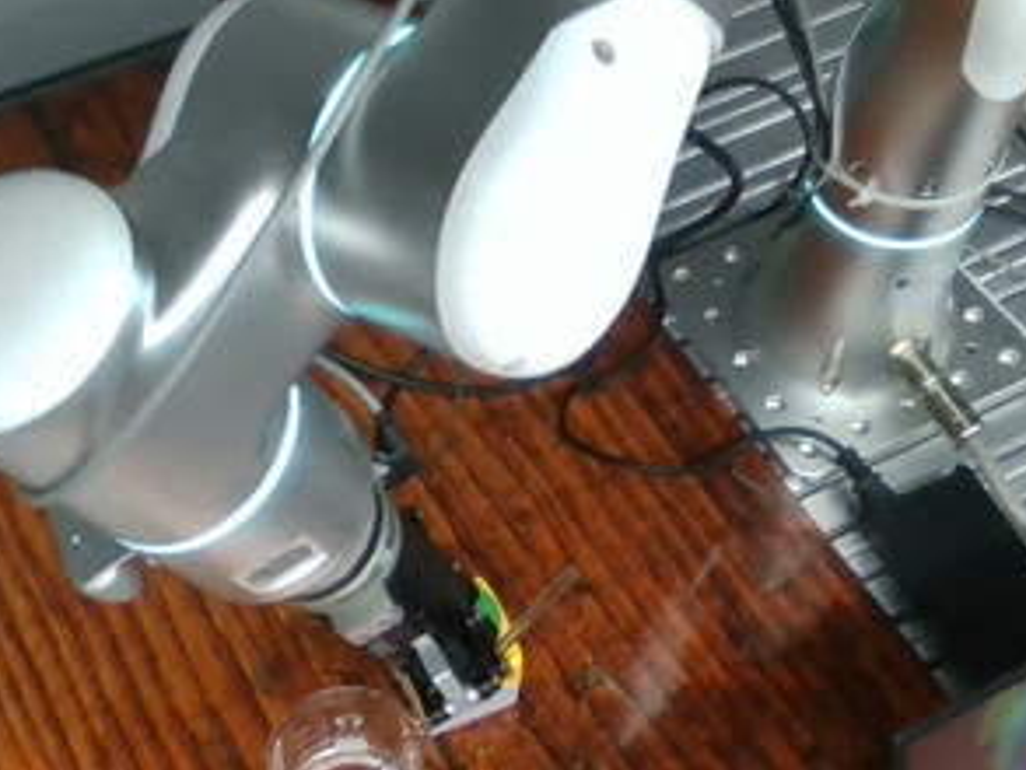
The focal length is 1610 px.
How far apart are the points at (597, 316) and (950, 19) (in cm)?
50.3
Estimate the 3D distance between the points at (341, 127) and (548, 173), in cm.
7.3
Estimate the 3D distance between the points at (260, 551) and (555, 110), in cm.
22.6
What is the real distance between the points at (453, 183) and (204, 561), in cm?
20.8
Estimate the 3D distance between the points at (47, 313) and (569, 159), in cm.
16.7
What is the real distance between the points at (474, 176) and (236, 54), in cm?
11.0
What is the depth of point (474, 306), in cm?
50.1
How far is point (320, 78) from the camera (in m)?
0.523
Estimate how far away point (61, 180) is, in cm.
50.5
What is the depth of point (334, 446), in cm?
65.2
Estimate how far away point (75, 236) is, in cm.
50.2
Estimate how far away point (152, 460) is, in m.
0.565
